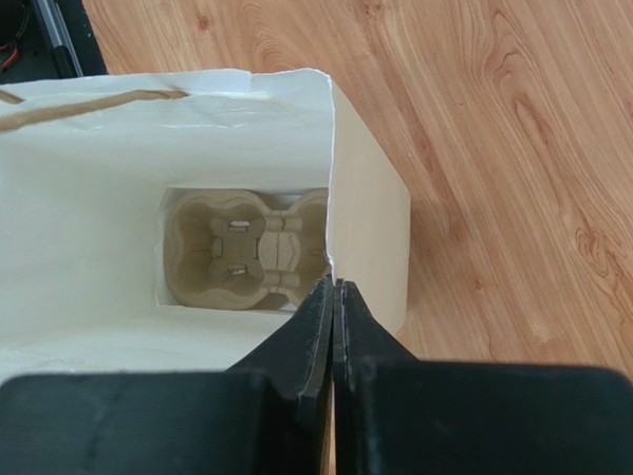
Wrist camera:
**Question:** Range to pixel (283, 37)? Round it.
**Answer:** approximately 0.45 m

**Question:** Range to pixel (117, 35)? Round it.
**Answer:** approximately 0.49 m

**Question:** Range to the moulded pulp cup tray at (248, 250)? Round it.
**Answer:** approximately 0.39 m

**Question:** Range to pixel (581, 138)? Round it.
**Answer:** approximately 0.39 m

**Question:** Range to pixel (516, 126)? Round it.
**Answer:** approximately 0.40 m

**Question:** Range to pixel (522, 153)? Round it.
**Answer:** approximately 0.40 m

